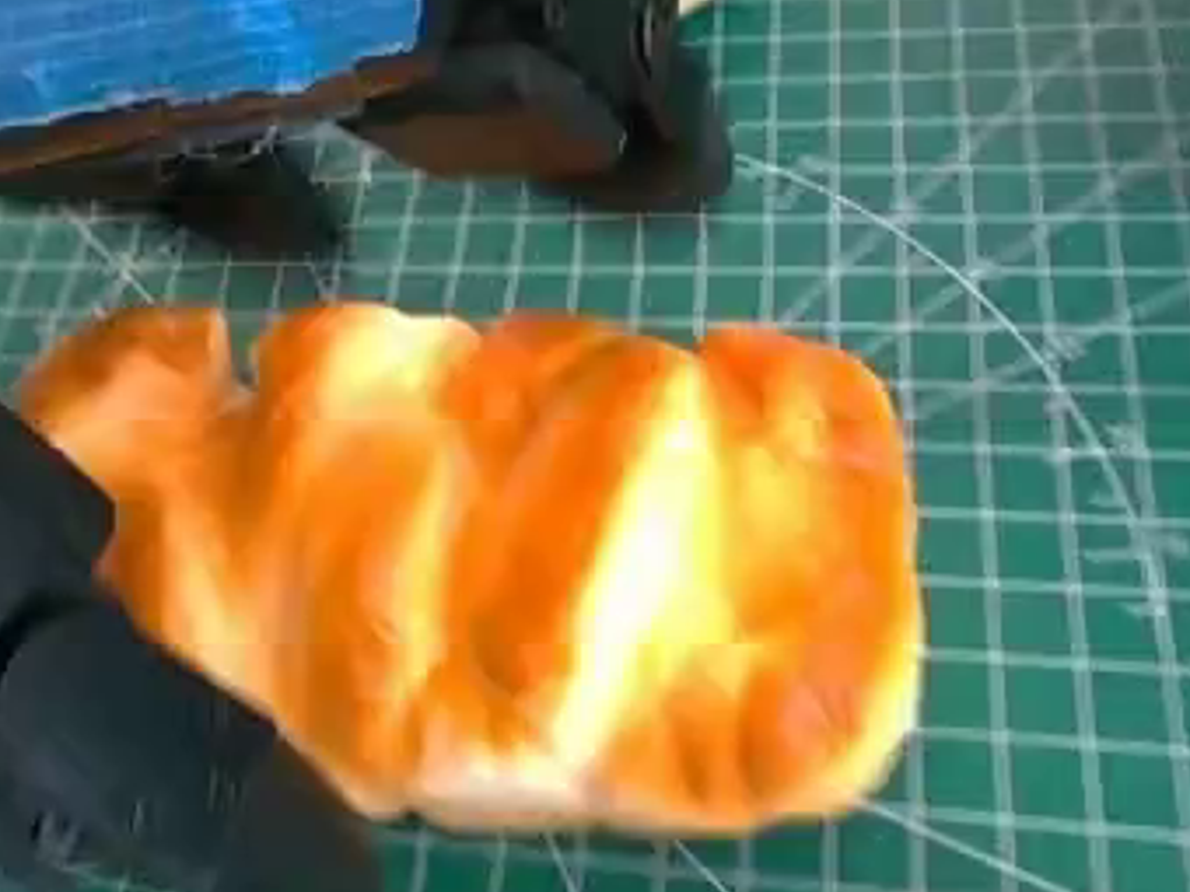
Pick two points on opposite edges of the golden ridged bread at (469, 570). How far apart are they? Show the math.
Actual span ≈ 5.5 cm
Edges: (462, 827), (476, 330)
Span in pixels = √((476 − 462)² + (827 − 330)²) = 497 px
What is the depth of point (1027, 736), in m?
0.161
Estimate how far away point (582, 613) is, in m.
0.135
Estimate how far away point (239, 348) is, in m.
0.220
